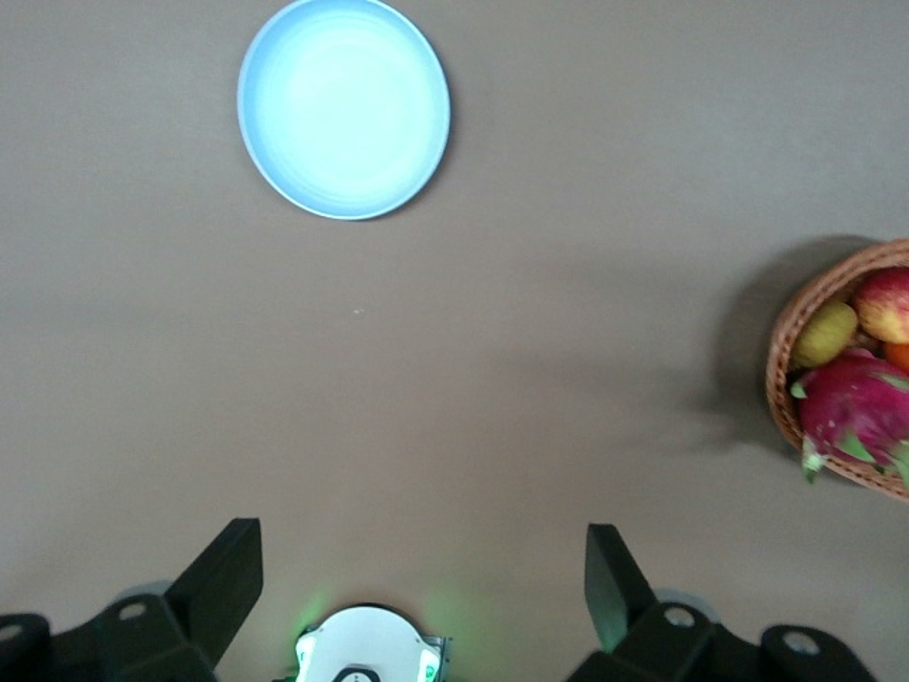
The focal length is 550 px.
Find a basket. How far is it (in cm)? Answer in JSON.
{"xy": [838, 283], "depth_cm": 51.2}
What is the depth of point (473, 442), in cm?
63.7
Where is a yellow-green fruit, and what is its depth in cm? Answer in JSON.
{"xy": [828, 333], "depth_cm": 52.6}
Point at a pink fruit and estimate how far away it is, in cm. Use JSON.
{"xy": [882, 297], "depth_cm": 51.7}
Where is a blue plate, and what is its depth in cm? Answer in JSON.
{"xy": [343, 93], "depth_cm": 52.2}
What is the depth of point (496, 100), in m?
0.529
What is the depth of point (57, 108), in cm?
53.4
